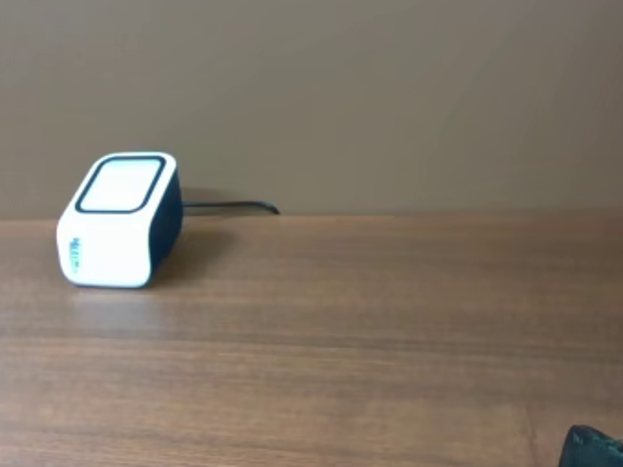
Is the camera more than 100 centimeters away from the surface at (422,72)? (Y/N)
N
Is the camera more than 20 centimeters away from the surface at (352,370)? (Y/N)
Y
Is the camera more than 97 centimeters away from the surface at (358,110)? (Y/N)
N
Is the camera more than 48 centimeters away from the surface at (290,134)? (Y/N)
Y
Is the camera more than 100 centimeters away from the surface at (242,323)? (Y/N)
N
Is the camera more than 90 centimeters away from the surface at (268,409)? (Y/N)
N
